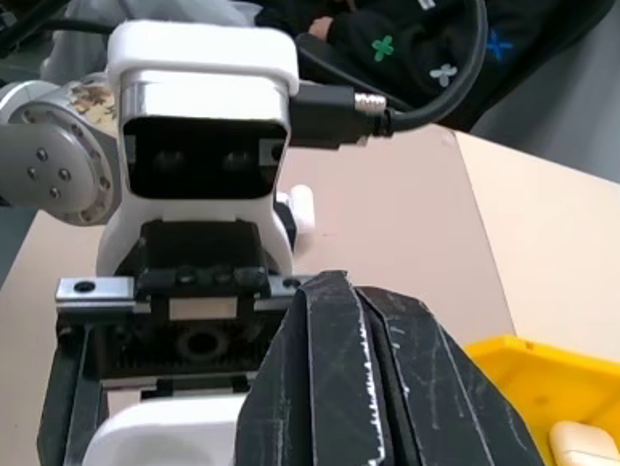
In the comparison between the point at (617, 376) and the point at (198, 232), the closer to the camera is the point at (198, 232).
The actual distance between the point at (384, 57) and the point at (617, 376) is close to 89.0 cm.
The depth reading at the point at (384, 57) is 119.2 cm.
